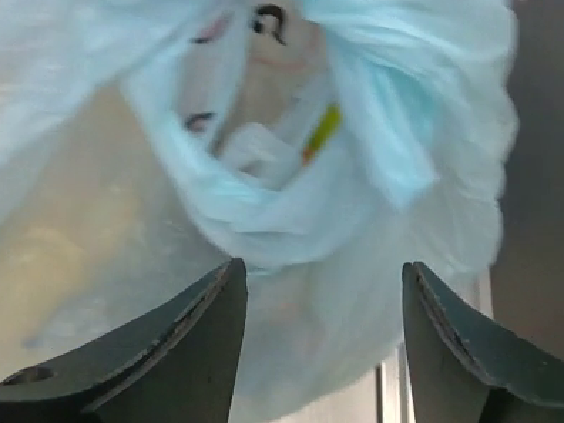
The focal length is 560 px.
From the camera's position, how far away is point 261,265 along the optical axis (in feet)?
0.731

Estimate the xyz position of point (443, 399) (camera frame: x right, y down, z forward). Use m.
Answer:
(0.026, 0.030, 0.087)

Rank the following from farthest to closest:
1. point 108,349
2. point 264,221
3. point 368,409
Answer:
point 368,409 > point 264,221 > point 108,349

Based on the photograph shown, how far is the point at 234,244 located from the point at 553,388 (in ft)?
0.517

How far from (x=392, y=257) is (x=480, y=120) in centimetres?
6.7

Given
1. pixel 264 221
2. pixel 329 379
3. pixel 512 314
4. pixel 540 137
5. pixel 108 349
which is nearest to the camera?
pixel 108 349

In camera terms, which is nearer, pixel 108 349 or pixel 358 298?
pixel 108 349

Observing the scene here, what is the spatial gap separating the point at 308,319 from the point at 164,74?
0.384 ft

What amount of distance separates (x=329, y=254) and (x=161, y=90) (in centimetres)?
9.0

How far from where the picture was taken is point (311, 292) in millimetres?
240

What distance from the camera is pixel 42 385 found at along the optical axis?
2.82 inches

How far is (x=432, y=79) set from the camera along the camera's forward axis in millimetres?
165

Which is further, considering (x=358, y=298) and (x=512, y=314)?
(x=512, y=314)

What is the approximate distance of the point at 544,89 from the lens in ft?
1.526

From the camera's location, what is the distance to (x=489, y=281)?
396 millimetres

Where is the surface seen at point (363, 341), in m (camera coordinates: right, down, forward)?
(0.035, 0.056, 0.239)

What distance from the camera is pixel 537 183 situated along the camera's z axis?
1.421 feet

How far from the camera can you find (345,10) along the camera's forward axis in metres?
0.154

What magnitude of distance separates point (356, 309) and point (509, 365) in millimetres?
157

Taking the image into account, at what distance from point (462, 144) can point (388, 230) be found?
1.83 inches

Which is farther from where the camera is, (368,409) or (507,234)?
(507,234)

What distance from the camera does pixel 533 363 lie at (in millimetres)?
78

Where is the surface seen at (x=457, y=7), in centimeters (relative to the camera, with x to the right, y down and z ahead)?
(5.1, -6.0, 15.9)
